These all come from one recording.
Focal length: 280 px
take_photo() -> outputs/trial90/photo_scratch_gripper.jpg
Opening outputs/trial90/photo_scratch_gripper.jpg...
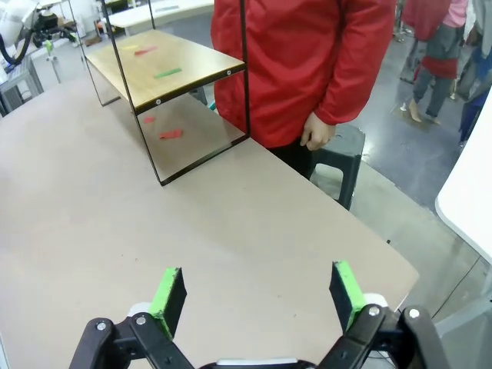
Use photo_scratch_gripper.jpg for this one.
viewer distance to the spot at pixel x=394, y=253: 376 millimeters
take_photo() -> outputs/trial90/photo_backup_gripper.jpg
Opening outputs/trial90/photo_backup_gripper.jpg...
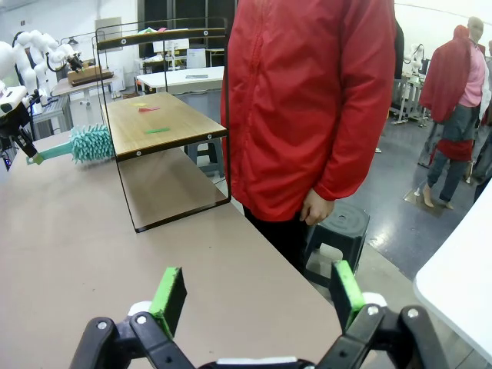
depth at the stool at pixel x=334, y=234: 1221 millimeters
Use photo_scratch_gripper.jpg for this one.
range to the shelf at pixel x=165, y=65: 449 millimeters
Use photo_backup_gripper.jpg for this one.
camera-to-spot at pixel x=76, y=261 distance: 423 millimeters
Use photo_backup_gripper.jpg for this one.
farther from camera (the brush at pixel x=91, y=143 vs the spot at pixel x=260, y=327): the brush at pixel x=91, y=143
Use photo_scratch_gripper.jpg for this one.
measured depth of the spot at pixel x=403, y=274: 353 millimeters
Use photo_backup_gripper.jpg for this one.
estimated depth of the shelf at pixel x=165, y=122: 531 millimeters
